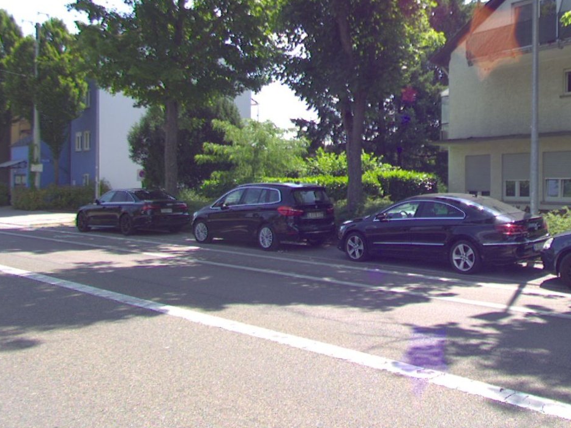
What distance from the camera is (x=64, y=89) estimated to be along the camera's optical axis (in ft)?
122

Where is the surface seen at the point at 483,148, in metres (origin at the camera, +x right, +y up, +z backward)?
(7.50, 2.38, -22.26)

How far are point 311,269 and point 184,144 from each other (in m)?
19.6

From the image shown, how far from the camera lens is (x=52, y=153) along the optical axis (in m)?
39.6

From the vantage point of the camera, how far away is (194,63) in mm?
26328

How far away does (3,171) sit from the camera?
52.1 meters

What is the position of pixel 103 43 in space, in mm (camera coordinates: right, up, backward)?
(-5881, 5478, -21008)

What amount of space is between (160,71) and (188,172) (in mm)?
8288

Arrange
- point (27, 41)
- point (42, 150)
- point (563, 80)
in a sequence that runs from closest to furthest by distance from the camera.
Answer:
1. point (563, 80)
2. point (27, 41)
3. point (42, 150)

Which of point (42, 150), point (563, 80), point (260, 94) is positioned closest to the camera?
point (563, 80)

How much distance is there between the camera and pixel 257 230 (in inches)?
602

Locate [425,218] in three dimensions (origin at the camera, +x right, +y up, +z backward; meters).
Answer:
(2.69, -0.10, -11.45)

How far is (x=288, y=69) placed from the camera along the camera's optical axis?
15979 millimetres

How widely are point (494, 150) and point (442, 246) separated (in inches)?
479

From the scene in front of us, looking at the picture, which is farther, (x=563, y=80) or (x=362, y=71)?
(x=563, y=80)

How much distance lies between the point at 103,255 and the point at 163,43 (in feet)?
36.2

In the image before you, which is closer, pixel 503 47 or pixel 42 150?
pixel 503 47

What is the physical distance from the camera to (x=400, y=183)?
2214 cm

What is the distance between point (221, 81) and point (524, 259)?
1617cm

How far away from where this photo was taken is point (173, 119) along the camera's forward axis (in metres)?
24.7

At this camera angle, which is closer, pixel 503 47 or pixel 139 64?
pixel 503 47

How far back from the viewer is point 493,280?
10.2 m

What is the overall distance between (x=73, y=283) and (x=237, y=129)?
72.8ft
